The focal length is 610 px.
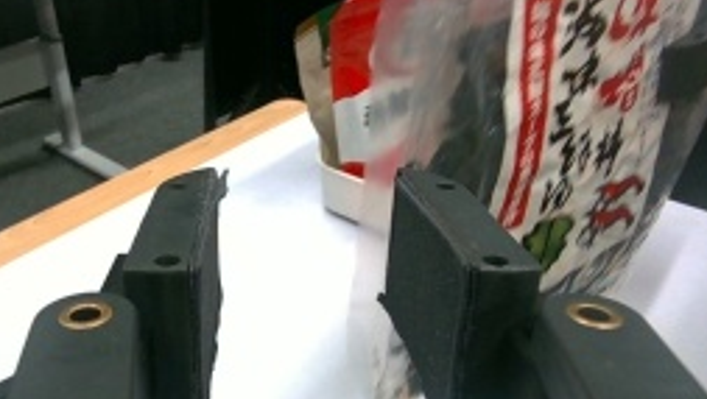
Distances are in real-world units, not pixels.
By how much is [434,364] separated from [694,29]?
0.21m

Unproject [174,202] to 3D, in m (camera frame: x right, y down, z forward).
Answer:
(-0.030, 0.000, 0.098)

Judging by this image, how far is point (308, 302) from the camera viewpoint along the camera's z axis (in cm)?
44.3

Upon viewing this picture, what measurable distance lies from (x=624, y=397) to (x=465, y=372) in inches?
0.98

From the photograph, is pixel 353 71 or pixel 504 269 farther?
pixel 353 71

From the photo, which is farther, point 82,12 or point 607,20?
point 82,12

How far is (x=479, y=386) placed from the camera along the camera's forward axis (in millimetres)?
88

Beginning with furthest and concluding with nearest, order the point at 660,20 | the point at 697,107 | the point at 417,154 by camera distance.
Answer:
the point at 697,107 > the point at 660,20 > the point at 417,154

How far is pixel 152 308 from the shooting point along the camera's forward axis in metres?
0.08

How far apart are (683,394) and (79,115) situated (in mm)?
2401

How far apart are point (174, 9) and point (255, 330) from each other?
2.60 meters

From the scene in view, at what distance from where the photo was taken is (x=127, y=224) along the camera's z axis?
509mm

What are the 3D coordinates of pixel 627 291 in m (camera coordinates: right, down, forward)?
(0.204, 0.071, 0.485)

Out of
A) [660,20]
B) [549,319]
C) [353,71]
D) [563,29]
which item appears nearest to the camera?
[549,319]

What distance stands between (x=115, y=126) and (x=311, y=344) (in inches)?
77.06

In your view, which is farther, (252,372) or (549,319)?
(252,372)

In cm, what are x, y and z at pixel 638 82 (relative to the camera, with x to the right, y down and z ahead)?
(9.9, -4.1, 23.4)

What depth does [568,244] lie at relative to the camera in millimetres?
245

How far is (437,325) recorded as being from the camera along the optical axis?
9.4 cm

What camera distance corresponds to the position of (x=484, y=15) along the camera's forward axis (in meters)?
0.17

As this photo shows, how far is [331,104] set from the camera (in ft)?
1.63

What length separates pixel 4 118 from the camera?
2.15 metres
